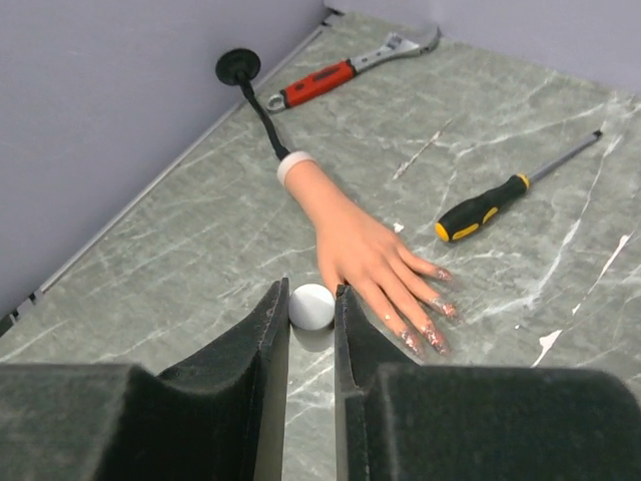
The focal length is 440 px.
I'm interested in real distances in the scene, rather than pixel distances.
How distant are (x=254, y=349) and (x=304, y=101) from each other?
56.3cm

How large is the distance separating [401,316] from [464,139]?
22.4 cm

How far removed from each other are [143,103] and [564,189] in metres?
0.54

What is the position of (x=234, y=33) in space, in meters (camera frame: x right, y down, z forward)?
(-0.128, -0.310, 0.651)

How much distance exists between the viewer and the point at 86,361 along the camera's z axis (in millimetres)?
503

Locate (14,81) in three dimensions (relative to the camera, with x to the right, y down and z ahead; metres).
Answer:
(-0.348, -0.181, 0.497)

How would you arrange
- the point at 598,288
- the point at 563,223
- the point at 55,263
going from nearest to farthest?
the point at 598,288 < the point at 563,223 < the point at 55,263

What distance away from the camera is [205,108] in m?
0.68

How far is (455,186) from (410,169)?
5.7 centimetres

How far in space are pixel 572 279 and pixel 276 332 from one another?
363 mm

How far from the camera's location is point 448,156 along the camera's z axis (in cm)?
48.6

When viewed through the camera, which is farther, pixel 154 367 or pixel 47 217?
pixel 47 217

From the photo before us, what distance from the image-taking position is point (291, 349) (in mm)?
431

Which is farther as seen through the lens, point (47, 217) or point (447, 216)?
point (47, 217)

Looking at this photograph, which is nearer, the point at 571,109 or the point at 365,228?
the point at 365,228

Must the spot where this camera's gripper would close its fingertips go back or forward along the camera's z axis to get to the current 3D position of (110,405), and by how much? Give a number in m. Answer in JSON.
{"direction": "back", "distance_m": 0.115}

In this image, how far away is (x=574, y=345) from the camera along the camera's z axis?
35.2 centimetres

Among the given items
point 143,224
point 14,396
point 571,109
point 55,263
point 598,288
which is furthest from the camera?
point 55,263

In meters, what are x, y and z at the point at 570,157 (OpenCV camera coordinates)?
(0.256, -0.085, 0.435)

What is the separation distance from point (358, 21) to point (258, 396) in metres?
0.70

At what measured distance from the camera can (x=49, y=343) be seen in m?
0.53

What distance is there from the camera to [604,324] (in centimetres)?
35.3

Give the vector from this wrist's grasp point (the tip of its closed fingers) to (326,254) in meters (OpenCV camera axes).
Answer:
(0.008, -0.004, 0.289)

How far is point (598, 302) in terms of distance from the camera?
0.36 meters

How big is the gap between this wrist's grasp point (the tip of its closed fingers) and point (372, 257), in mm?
272

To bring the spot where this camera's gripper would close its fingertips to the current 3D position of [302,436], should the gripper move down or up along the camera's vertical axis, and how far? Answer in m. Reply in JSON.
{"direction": "down", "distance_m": 0.156}

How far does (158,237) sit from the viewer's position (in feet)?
1.85
